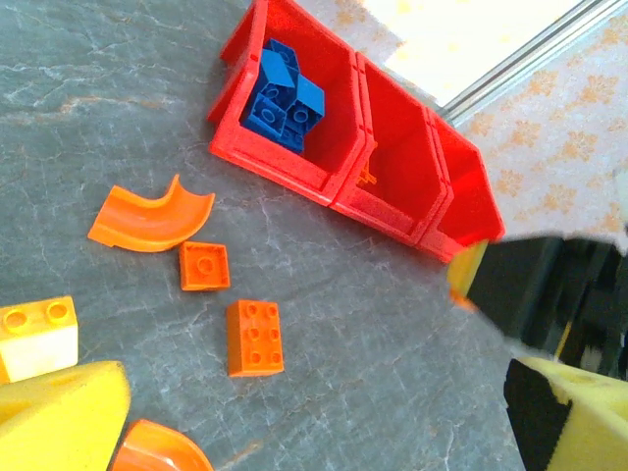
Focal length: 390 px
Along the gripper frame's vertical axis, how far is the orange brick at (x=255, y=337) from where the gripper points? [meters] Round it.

Down: 0.10 meters.

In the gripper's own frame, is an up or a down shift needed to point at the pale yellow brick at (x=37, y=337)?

Down.

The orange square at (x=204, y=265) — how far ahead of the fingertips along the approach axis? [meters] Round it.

0.16 meters.

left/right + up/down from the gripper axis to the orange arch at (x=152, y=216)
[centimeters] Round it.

Left: 11 centimeters; down: 3 centimeters.

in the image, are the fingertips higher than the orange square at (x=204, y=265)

No.

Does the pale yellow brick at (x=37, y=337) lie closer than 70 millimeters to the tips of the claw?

No.

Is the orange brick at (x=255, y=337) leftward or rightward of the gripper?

Left.

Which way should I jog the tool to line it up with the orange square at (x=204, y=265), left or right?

Left.

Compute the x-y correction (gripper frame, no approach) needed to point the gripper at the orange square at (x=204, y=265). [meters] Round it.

Left: 0.08 meters; down: 0.06 meters.

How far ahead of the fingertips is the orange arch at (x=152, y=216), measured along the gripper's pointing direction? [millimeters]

165 millimeters.

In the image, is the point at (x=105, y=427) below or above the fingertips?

Below.

